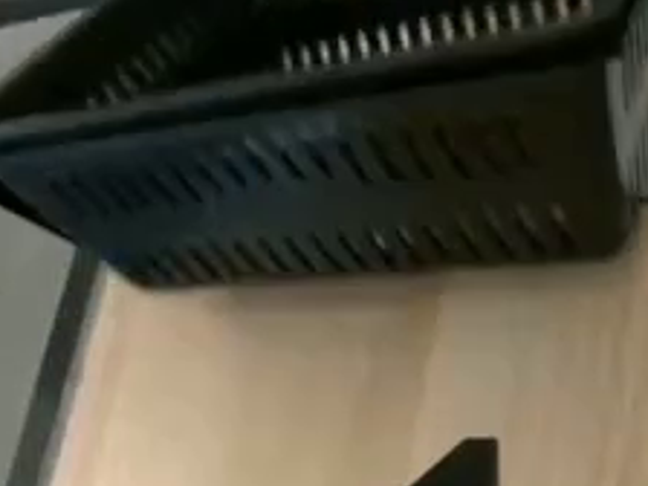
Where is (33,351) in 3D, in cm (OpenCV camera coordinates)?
(-47.8, 18.7, 169.3)

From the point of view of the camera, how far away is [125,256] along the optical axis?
25.3 centimetres

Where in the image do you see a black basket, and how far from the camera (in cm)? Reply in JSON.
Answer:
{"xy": [357, 105], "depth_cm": 18.0}

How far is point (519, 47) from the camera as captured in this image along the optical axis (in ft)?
0.531

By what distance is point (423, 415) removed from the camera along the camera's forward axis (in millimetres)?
205

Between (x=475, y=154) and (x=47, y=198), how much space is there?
0.108 m

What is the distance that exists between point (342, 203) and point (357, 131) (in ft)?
0.085

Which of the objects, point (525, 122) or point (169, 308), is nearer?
point (525, 122)

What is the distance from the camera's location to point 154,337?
0.855 ft

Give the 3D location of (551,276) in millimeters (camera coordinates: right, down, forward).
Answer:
(50, 7, 199)

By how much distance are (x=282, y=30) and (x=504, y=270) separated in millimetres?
125

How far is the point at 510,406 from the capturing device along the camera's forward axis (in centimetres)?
19.3

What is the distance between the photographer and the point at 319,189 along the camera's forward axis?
20.6 centimetres

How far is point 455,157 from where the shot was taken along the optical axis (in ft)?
0.597

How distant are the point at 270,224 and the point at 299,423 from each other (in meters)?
0.047

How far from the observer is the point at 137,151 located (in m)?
0.216
